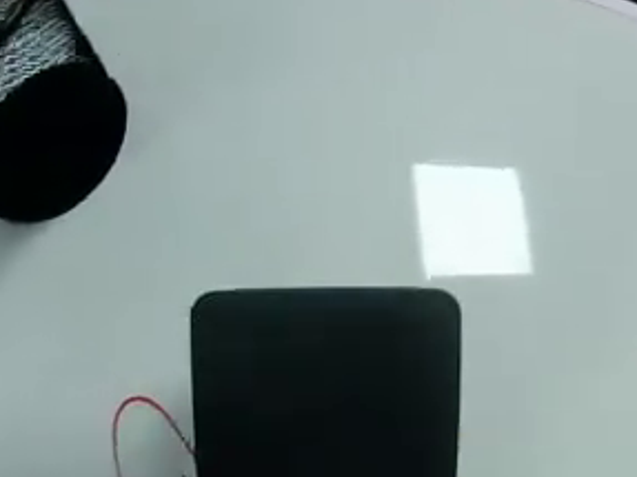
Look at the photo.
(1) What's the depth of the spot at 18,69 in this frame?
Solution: 11.8 centimetres.
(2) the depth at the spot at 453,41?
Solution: 21.6 centimetres.
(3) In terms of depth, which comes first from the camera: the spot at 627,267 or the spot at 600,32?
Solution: The spot at 627,267.
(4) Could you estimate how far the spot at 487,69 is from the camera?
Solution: 21.2 centimetres.
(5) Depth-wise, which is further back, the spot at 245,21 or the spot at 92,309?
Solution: The spot at 245,21.
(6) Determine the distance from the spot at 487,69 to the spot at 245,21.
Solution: 11.8 centimetres.
